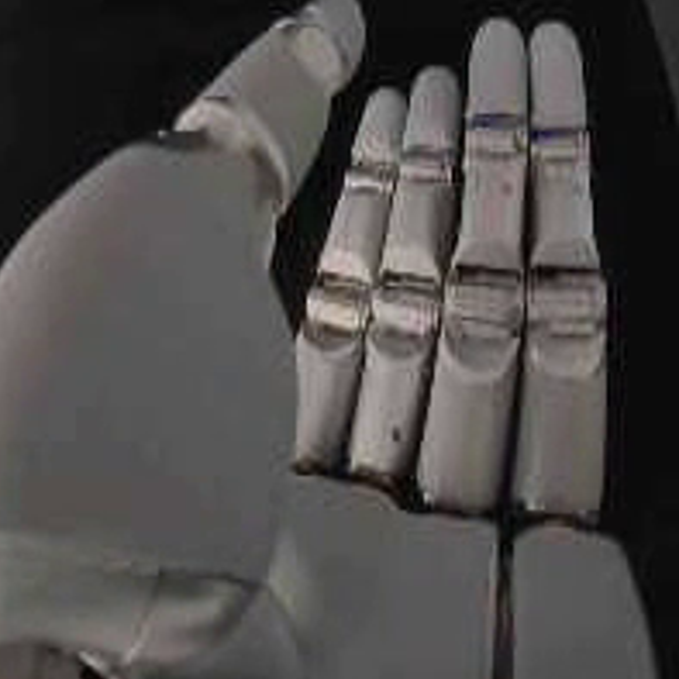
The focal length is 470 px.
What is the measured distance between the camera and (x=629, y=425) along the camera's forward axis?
50.6cm

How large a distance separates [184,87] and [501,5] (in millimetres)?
501

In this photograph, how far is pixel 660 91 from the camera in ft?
1.67

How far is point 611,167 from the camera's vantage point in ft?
1.75

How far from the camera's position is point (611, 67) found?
0.53 meters

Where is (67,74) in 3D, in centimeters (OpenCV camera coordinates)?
(-53.9, -41.1, 75.5)

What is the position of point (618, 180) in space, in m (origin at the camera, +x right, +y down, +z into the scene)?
(0.359, -0.138, 0.532)

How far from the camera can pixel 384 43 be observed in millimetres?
601

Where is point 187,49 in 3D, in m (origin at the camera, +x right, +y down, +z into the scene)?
(-0.247, -0.382, 0.682)

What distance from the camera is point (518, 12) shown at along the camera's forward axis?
0.55m

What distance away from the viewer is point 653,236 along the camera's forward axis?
0.53m

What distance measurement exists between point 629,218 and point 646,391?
0.17 m

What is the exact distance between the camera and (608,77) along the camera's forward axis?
1.730 feet

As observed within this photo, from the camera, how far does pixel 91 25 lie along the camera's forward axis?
0.74m
